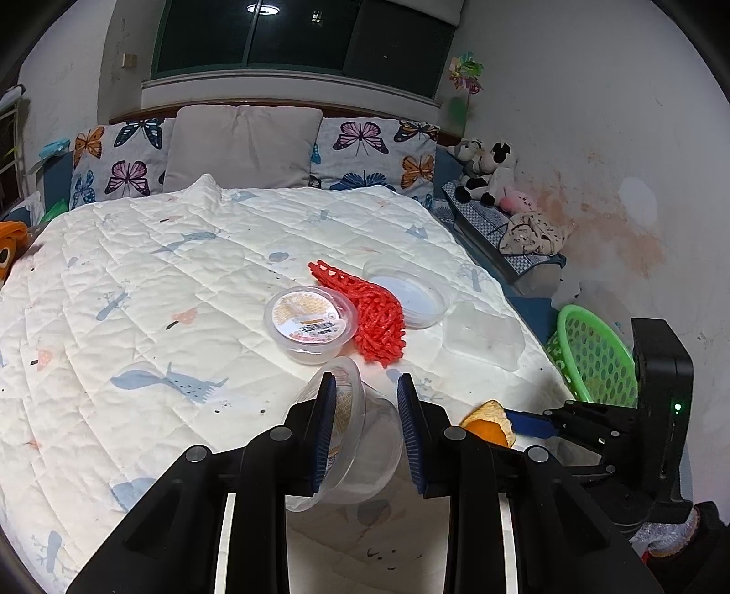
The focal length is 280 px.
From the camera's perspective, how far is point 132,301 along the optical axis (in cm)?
20.9

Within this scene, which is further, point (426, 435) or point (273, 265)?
point (273, 265)

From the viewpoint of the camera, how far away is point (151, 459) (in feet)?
0.409

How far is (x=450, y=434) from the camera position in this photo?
0.076 meters

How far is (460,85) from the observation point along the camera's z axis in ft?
3.357

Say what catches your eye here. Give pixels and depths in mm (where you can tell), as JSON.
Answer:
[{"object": "bed", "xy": [136, 255], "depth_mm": 254}, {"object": "shallow round clear lid", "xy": [410, 292]}, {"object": "clear plastic cup", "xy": [360, 457]}, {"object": "lidded round tub", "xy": [310, 320], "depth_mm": 204}]

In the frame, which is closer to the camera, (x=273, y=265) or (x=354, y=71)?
(x=273, y=265)

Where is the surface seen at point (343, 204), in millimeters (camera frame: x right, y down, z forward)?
(-35, -178, 449)

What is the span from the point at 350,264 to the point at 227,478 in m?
0.276

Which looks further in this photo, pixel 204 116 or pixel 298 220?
pixel 204 116

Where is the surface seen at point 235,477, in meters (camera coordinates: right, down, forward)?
(-0.038, 0.049, 0.066)

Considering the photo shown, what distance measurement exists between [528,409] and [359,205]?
0.400 meters

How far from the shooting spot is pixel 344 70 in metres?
1.368

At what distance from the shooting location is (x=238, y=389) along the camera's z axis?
182 mm

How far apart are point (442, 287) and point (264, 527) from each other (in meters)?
0.319

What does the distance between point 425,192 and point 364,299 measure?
1114 millimetres

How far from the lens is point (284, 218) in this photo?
373 mm

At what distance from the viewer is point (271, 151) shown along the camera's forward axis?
865 mm
